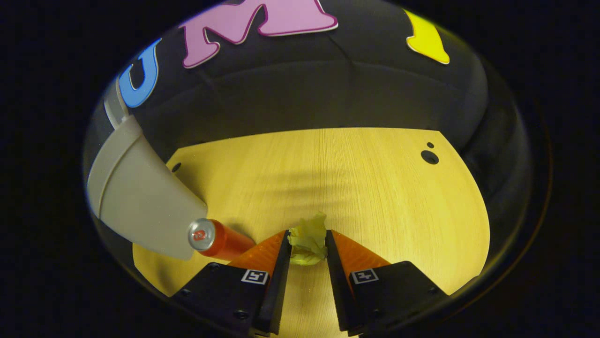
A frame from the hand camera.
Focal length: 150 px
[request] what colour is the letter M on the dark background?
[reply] The letter M is pink.
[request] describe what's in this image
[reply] A wide-angle view shows a two-fingered gripper around a crumpled yellow-green item over a light wood table, with a red can and a grey container to the left and colourful letters on a dark surface behind.
[request] What is the depth value of the crumpled paper @ (308, 244) (metres)? Return JSON.
[reply] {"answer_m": 0.121}
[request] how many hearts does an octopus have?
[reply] An octopus has three hearts.
[request] Estimate how far from the lens pixel (225, 197) is. (in metres) Return JSON.
[reply] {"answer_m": 0.302}
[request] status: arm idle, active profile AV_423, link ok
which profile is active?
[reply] AV_423
